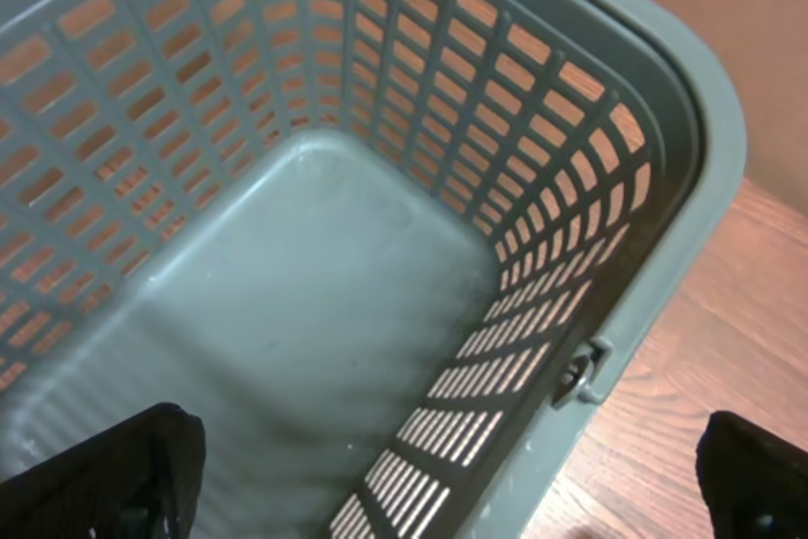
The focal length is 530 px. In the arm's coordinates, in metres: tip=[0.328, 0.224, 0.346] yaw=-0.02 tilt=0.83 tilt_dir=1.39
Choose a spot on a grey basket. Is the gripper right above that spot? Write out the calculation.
Grey basket: at (687, 102)
Where the gripper would land: (366, 443)
Offset right in the image ≈ 0.114 m
Offset up in the image ≈ 0.134 m
Image right, in the arm's axes = (cos(yaw), sin(yaw)) = (cos(-0.02), sin(-0.02)) = (1.000, -0.020)
Image up, in the arm's axes = (-sin(yaw), cos(yaw)) = (0.020, 1.000)
Move = offset right × image right + offset up × image up = 0.114 × (1.000, -0.020) + 0.134 × (0.020, 1.000) = (0.117, 0.132) m
Target = tip + move = (0.328, 0.224) + (0.117, 0.132) = (0.445, 0.356) m
Length of the move = √(0.117² + 0.132²) = 0.176 m
Lined up (within 0.02 m)? 0.176 ≥ 0.02, so no
